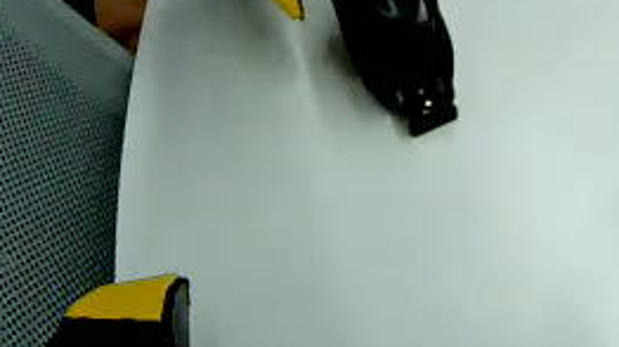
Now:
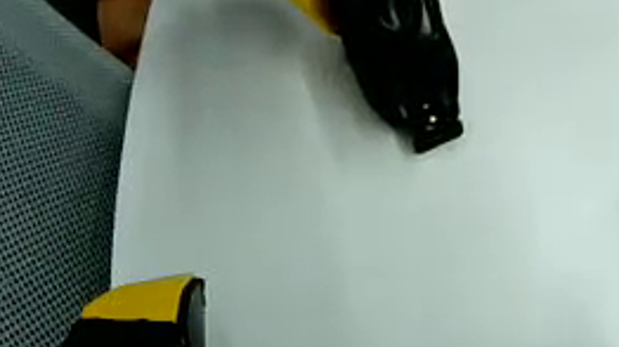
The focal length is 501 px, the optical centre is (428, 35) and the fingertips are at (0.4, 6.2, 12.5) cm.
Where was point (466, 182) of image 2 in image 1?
[462, 172]
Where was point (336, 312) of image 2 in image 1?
[331, 297]
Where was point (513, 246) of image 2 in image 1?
[506, 233]
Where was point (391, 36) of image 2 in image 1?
[388, 23]
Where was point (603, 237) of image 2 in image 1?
[599, 231]
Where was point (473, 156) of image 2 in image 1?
[469, 146]
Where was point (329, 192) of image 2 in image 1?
[324, 178]
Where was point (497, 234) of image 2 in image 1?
[490, 222]
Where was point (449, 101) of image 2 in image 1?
[444, 86]
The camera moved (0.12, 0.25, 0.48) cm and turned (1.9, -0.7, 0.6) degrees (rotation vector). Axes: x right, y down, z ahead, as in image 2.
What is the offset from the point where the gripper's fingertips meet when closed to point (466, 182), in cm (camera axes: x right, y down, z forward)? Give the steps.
In image 1: (462, 172)
Lens distortion: small
Corrected for the turn = (462, 172) rotated by (-1.9, 0.7, -0.6) degrees = (470, 190)
Parallax in y = 190 − 182 = 8 px, too small to triangulate
Estimated depth ≈ 19.8 cm
Right of the camera ≈ 1.6 cm
Down from the camera ≈ 6.0 cm
Offset = (right, down, depth) − fingertips = (1.6, 6.0, 19.8) − (0.4, 6.2, 12.5) = (1.2, -0.2, 7.3) cm
Would the fingertips close on that exact spot? no
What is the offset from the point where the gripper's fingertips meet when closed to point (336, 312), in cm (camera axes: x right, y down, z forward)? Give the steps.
In image 1: (331, 297)
Lens distortion: too large to triangulate
Estimated depth ≈ 16.2 cm
Right of the camera ≈ -3.4 cm
Down from the camera ≈ 10.2 cm
Offset = (right, down, depth) − fingertips = (-3.4, 10.2, 16.2) − (0.4, 6.2, 12.5) = (-3.8, 4.0, 3.7) cm
Would the fingertips close on that exact spot? no
